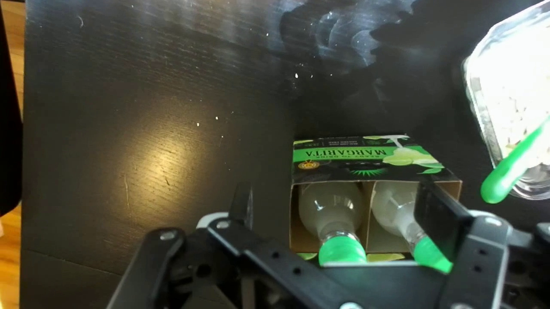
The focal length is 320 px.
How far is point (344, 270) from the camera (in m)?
0.093
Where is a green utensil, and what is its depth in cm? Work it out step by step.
Location: (511, 168)
Endpoints: (510, 152), (528, 167)
Size in the image = √((528 - 510)² + (167 - 152)²) = 23 px
Physical size ≈ 1.6 cm
Depth = focal length × physical size / size in the image = 320 × 1.6 / 23 = 22.3 cm
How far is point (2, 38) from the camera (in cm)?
30.4
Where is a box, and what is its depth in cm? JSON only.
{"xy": [365, 169], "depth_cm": 22.6}
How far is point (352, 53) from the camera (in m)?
0.286
